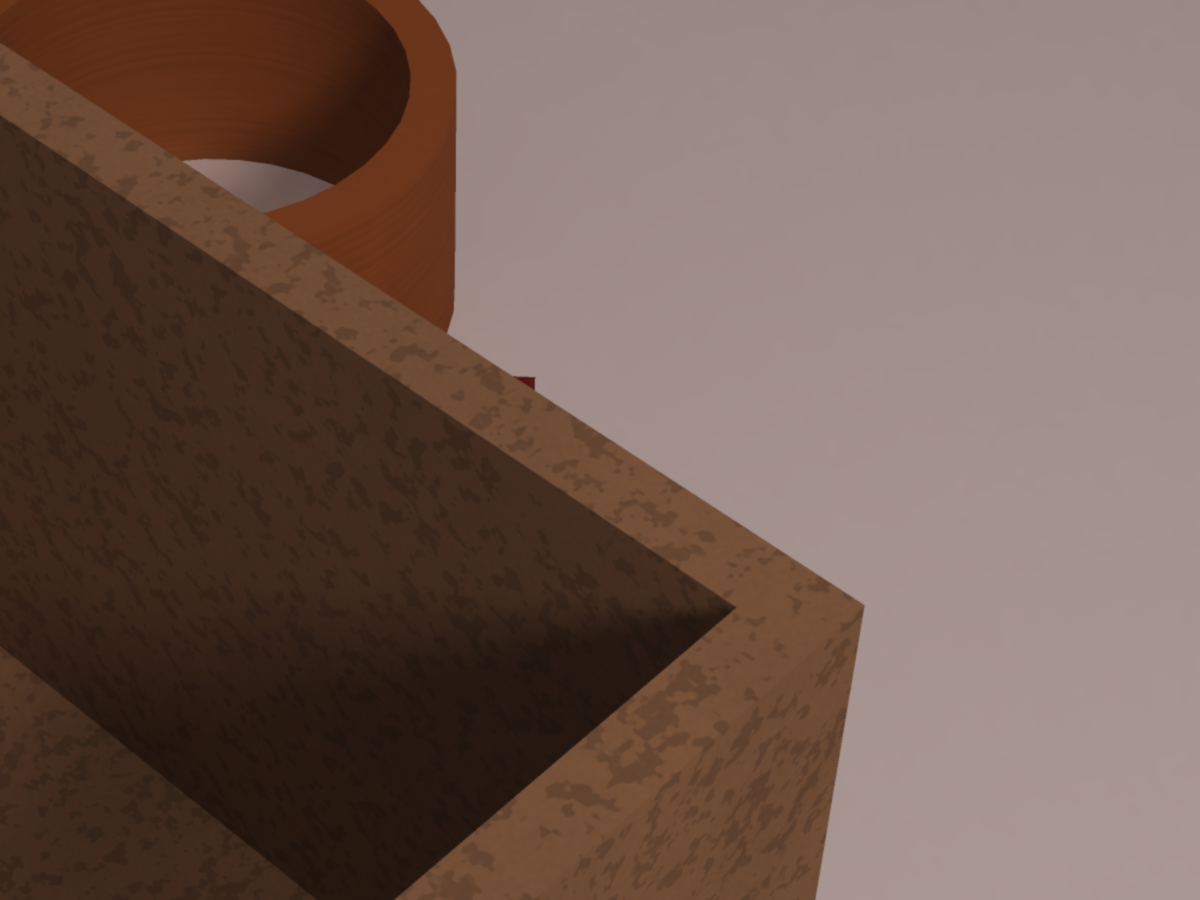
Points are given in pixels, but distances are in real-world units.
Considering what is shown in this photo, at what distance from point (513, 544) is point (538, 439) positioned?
0.047 ft

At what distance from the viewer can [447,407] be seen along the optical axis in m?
0.31

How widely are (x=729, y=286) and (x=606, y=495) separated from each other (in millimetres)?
211

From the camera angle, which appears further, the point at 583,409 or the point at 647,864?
the point at 583,409

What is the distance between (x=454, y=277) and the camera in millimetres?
498

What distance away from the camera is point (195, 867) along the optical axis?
40.5cm

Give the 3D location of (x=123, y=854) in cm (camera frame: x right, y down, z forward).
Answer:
(-7.1, 6.0, 40.7)

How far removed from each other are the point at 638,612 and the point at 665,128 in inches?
9.87

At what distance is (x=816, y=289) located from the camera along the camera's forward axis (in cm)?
50.8

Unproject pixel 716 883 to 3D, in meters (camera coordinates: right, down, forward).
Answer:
(0.013, 0.047, 0.299)

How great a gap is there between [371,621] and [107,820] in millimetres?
86

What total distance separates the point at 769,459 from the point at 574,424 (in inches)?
6.72

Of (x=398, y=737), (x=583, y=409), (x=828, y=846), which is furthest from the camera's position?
(x=583, y=409)

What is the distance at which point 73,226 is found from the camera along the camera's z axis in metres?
0.34

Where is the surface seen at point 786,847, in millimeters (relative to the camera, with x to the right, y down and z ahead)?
(21, 45, 310)

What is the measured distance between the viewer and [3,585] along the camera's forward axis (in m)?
0.42

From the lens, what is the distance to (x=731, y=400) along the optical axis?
486 millimetres

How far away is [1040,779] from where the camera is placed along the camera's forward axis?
1.404 ft

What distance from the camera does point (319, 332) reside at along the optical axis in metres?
0.32

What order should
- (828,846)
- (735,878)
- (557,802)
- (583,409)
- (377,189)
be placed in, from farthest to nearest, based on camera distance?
(583,409), (377,189), (828,846), (735,878), (557,802)

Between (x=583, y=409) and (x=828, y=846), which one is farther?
(x=583, y=409)

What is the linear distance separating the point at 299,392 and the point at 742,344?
0.18 metres

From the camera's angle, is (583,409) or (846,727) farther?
(583,409)
